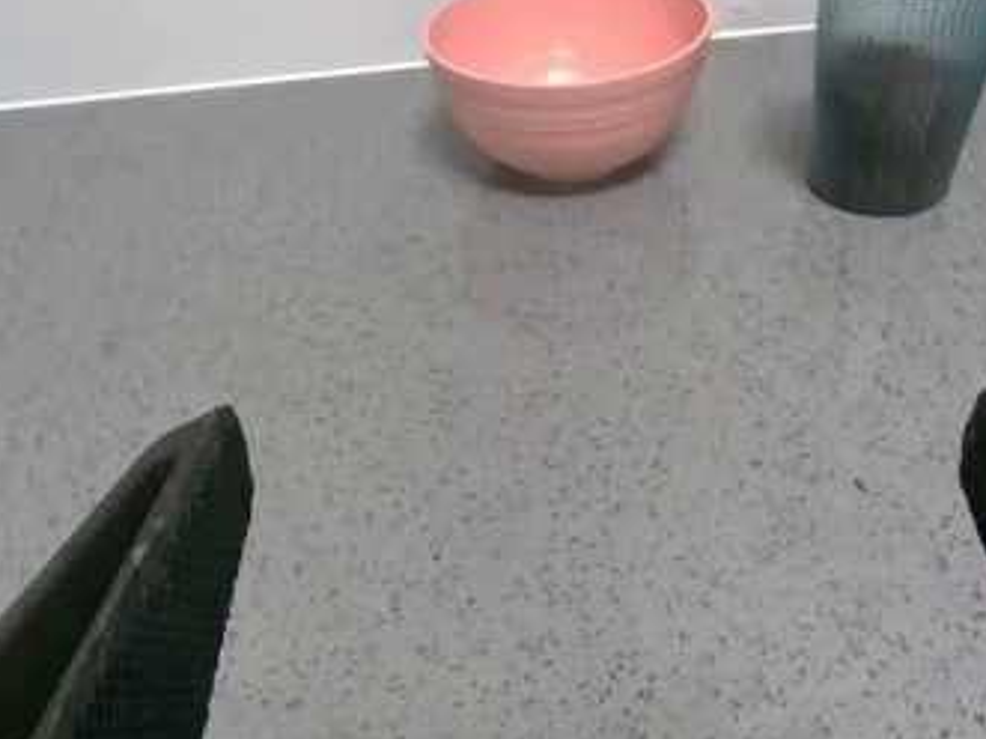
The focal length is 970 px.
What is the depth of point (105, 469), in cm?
38.9
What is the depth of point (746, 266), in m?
0.45
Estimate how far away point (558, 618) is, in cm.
32.1
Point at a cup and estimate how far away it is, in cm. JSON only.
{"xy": [907, 75], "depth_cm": 41.7}
